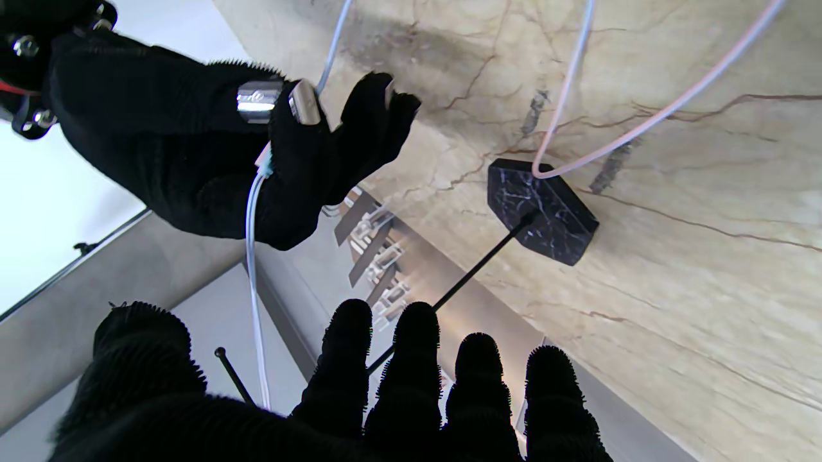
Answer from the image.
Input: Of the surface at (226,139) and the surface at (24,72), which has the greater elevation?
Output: The surface at (24,72)
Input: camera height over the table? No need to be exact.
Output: About 15cm
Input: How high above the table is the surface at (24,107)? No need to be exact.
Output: About 21cm
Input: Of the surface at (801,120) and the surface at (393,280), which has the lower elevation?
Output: The surface at (801,120)
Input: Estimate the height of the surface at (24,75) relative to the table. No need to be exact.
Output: About 20cm
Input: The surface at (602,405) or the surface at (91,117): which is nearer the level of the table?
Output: The surface at (602,405)
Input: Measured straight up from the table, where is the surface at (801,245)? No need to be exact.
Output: About 0cm
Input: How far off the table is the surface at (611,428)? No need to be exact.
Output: About 3cm
